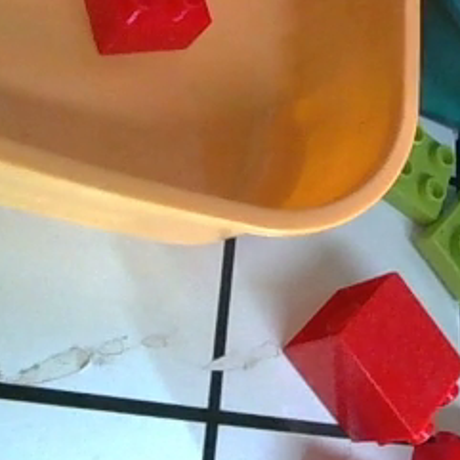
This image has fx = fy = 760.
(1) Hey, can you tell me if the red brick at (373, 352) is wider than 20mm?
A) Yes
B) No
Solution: A
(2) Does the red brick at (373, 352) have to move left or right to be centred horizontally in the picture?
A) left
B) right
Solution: A
